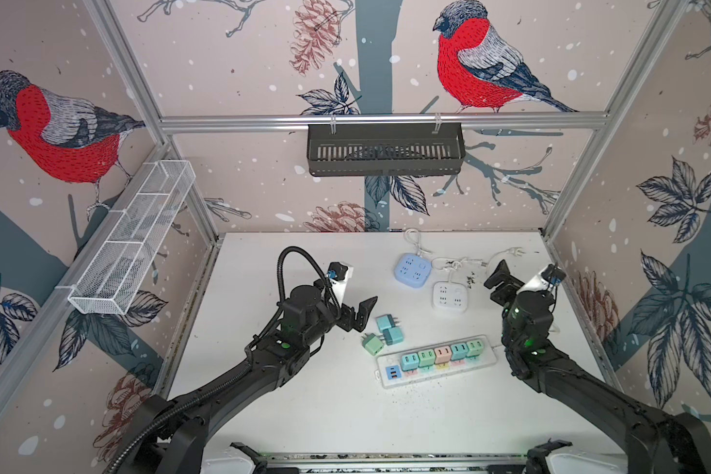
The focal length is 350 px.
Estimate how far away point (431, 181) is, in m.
1.131
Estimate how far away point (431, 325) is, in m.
1.004
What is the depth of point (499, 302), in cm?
78.0
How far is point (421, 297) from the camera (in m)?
1.060
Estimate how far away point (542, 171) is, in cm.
108.5
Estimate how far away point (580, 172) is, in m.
1.057
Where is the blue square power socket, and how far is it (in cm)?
(411, 269), 108.9 cm
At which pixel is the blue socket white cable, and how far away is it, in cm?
(418, 249), 116.5 cm
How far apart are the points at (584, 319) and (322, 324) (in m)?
0.840
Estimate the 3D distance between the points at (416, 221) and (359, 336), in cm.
48.6
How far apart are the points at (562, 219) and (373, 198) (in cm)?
64.4
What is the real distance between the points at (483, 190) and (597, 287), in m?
0.439
